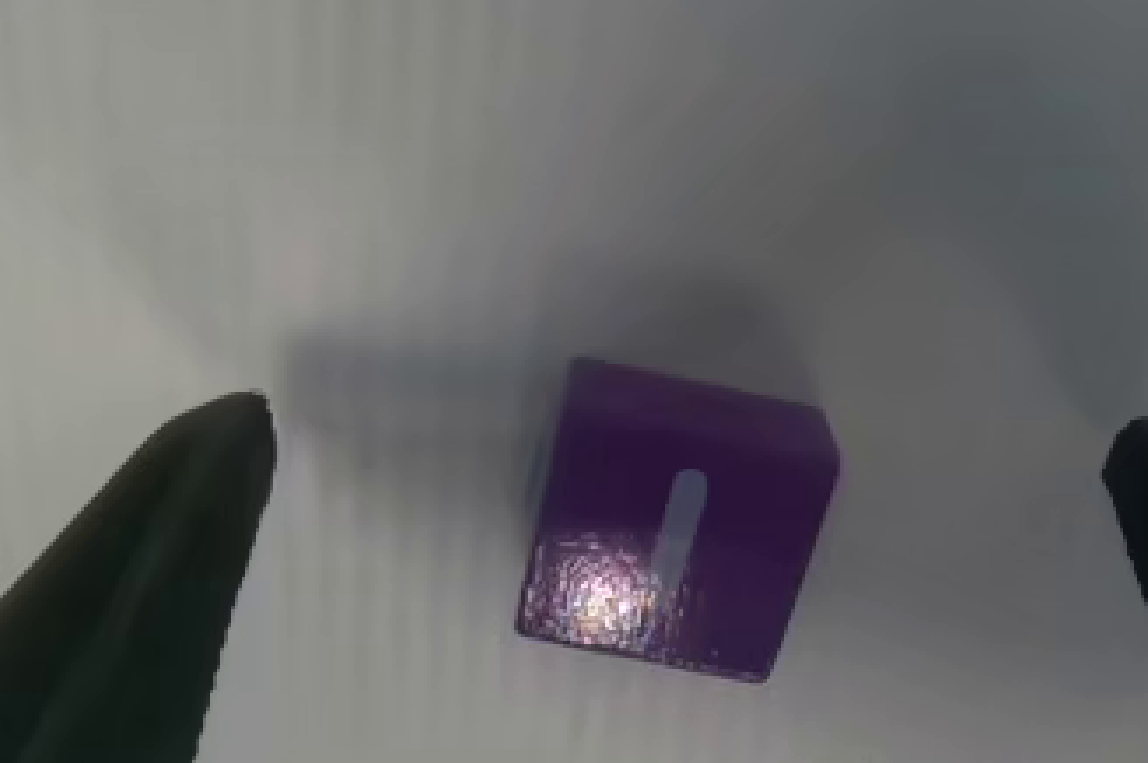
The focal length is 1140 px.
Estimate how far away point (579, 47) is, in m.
0.115
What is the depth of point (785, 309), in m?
0.126
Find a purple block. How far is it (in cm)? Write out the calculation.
Pixel: (691, 467)
Edges: (653, 659), (711, 385)
Span in pixels = sqrt((711 - 653)**2 + (659 - 385)**2) = 280 px
True span ~ 3.1 cm
Distance from the camera = focal length * true span / span in pixels = 1140 * 3.1 / 280 = 12.6 cm
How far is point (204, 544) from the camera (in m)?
0.106
